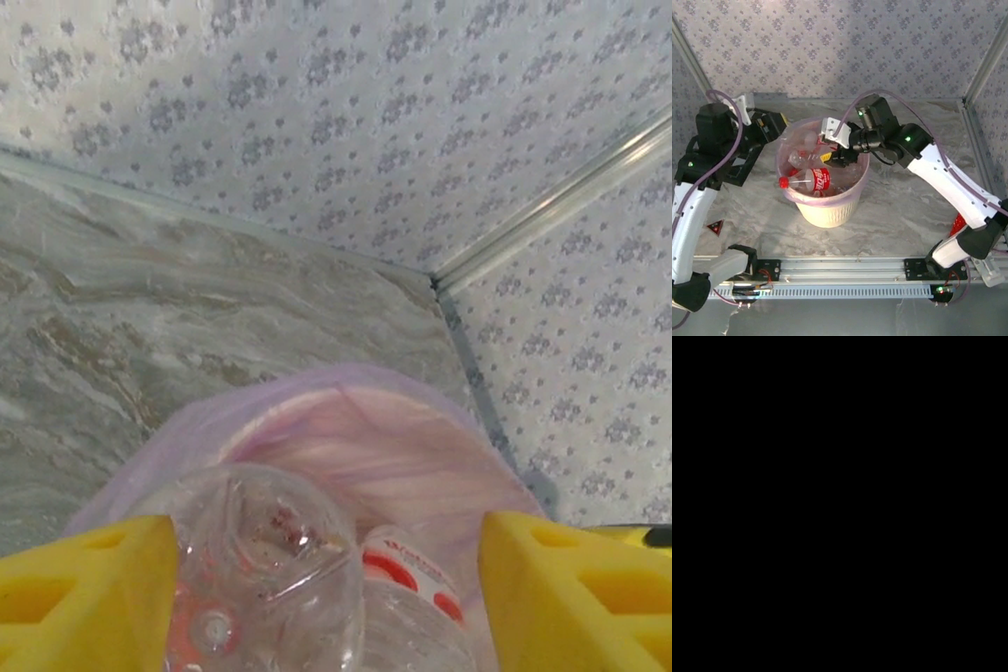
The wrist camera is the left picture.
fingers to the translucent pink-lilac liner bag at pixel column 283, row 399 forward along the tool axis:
0.13 metres
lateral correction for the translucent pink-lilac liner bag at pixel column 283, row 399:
left
